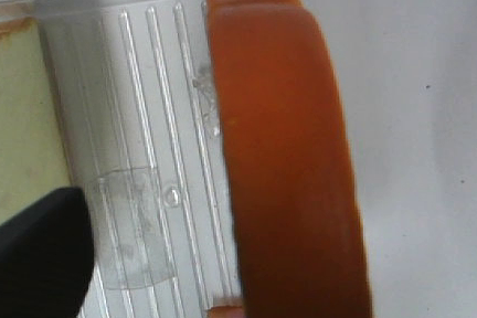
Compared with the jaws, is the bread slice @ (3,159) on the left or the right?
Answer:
Left.
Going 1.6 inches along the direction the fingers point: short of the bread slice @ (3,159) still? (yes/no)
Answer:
Yes.
